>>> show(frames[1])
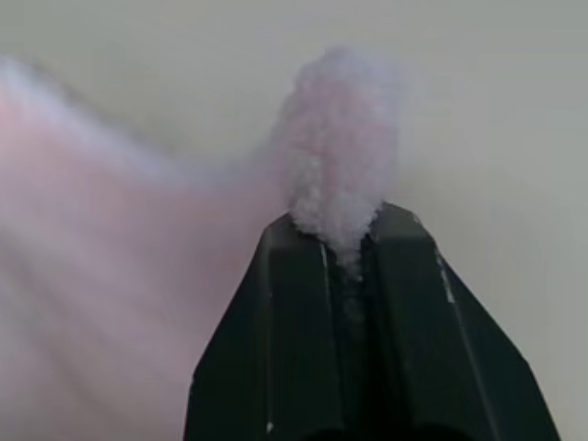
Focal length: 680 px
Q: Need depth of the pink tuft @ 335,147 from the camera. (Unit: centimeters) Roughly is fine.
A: 9
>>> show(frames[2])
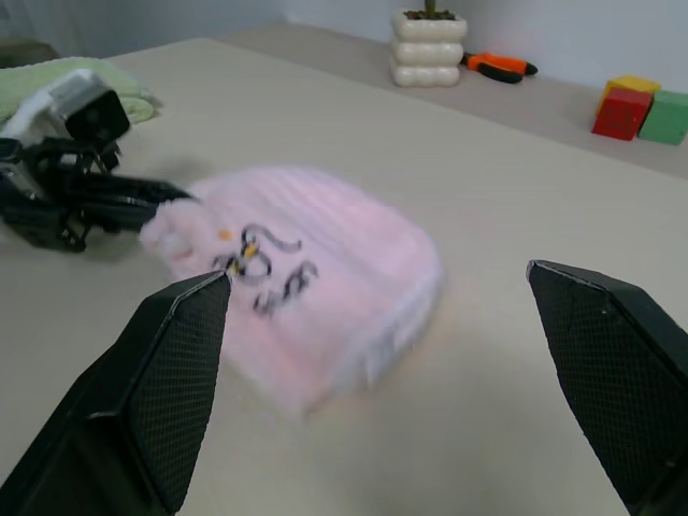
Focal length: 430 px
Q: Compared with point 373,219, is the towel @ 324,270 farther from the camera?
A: nope
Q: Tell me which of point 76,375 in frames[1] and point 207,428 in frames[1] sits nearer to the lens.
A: point 207,428 in frames[1]
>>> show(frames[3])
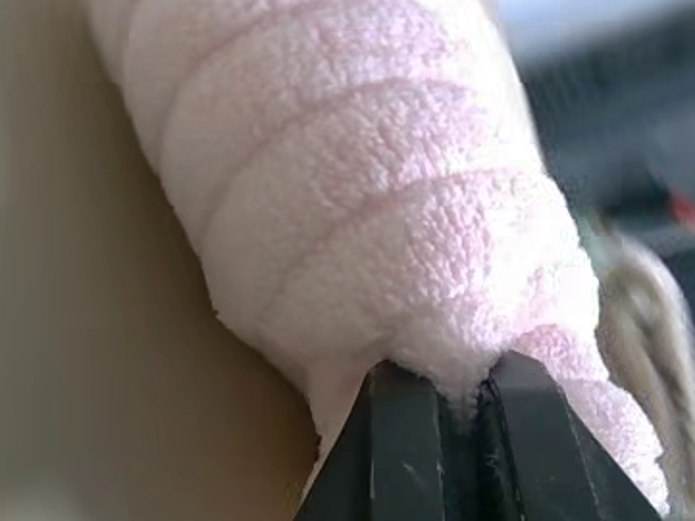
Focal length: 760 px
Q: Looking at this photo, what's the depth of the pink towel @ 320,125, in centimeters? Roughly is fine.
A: 8
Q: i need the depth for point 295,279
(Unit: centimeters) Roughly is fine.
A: 8
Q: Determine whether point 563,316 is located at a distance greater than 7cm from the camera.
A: yep
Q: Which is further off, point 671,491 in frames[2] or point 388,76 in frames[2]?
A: point 388,76 in frames[2]
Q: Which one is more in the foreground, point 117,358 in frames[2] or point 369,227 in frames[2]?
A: point 117,358 in frames[2]
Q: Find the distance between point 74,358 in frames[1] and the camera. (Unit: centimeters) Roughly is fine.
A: 10
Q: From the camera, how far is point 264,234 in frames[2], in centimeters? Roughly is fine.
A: 23
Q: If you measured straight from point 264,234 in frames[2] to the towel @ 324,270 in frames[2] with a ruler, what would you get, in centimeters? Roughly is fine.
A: 4
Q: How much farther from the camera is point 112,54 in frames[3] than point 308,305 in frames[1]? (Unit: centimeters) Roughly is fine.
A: 3
